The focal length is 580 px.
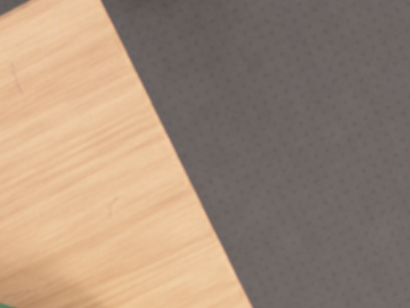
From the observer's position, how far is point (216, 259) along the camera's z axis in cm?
20.2

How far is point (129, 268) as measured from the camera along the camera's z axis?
199mm

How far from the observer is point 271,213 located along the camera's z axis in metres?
0.83

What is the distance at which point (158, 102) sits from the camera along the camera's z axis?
810 millimetres

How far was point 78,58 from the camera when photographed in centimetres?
19.5

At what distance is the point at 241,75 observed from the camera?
822mm
